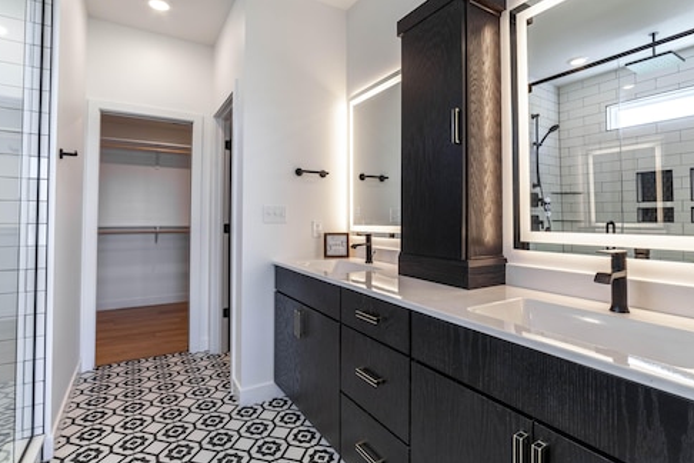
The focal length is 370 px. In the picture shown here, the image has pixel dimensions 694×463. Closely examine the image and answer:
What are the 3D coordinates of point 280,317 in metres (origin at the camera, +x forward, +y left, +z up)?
(2.31, 0.41, -0.52)

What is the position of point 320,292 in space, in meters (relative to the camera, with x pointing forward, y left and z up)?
(1.84, 0.13, -0.29)

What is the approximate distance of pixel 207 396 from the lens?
95.6 inches

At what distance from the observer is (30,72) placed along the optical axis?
5.71 feet

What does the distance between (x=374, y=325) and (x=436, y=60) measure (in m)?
1.17

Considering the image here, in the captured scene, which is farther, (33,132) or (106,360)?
(106,360)

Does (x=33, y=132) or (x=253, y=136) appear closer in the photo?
(x=33, y=132)

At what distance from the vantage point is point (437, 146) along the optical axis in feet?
5.36

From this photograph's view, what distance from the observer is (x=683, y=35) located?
1134mm

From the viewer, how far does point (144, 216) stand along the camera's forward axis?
4.50 metres

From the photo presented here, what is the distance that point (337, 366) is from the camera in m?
1.72

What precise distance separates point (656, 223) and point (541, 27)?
89 cm

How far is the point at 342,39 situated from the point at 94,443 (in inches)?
113

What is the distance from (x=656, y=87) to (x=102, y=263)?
5.09m

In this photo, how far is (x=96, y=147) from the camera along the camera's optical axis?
2.76 metres

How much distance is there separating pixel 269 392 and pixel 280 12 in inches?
97.0

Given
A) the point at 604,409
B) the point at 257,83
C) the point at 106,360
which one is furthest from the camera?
the point at 106,360

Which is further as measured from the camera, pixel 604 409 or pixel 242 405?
pixel 242 405

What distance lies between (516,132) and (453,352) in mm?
1023

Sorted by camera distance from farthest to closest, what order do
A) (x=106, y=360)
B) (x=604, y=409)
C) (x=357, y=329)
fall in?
(x=106, y=360) > (x=357, y=329) > (x=604, y=409)

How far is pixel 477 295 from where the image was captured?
140 centimetres

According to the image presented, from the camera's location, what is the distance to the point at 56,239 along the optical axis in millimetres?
1885

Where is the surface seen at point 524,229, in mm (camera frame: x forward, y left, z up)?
(1586, -755, 13)
